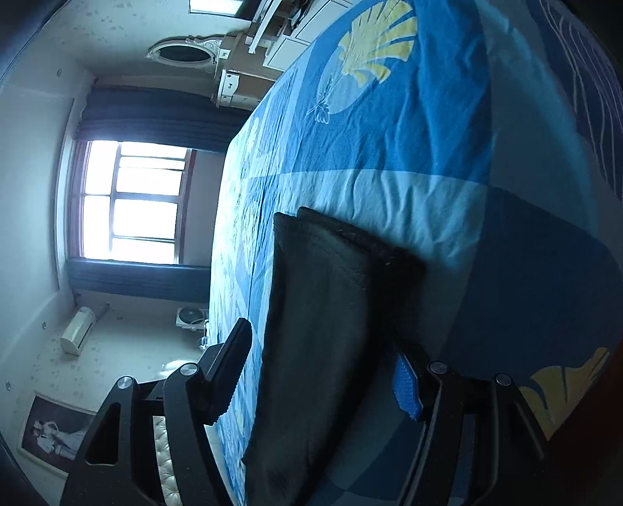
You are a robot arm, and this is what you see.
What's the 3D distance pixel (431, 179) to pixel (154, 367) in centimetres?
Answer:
roughly 290 cm
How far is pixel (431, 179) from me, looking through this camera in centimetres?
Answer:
roughly 9 cm
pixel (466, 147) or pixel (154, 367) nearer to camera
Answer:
pixel (466, 147)
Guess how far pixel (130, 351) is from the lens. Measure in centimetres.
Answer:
roughly 204 cm
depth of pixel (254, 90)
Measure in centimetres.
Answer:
roughly 192 cm
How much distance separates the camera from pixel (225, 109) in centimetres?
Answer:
roughly 241 cm
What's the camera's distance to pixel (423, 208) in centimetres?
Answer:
roughly 10 cm
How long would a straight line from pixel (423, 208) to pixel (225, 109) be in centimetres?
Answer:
roughly 320 cm
